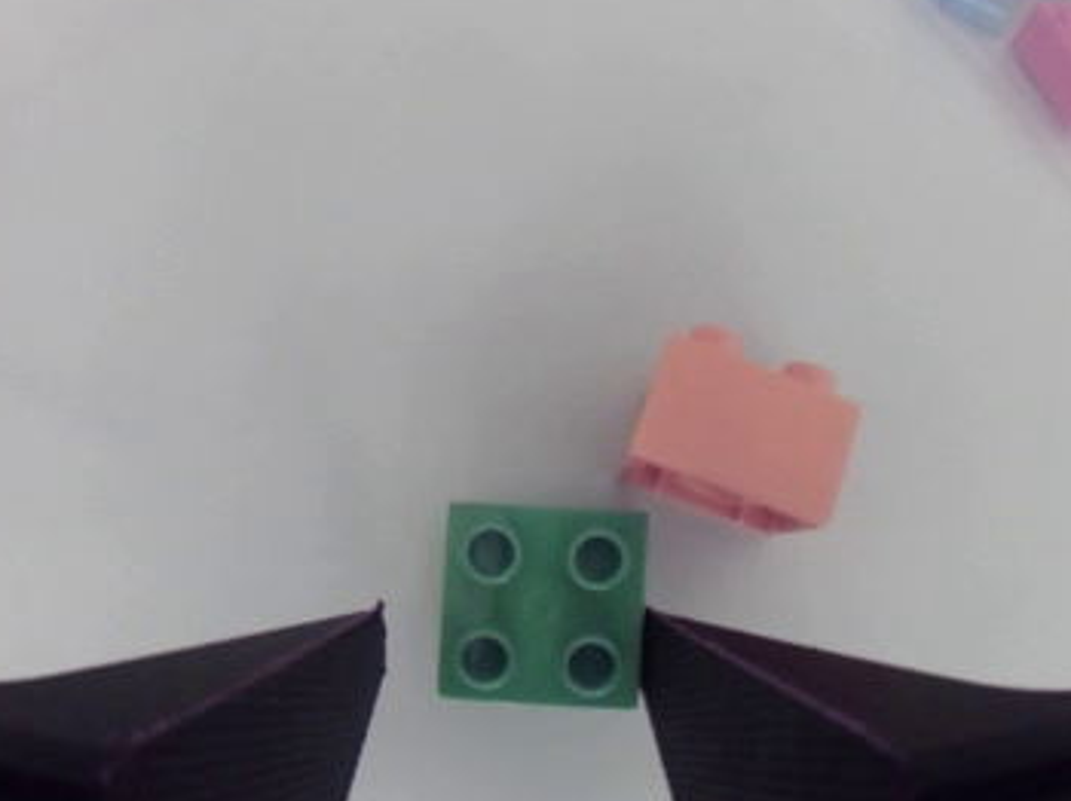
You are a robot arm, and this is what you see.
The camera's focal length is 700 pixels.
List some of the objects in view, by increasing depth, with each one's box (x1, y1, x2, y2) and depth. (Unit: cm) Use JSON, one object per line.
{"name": "bright pink toy brick", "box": [624, 327, 860, 535], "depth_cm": 9.5}
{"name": "green toy brick", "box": [438, 504, 646, 709], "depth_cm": 10.3}

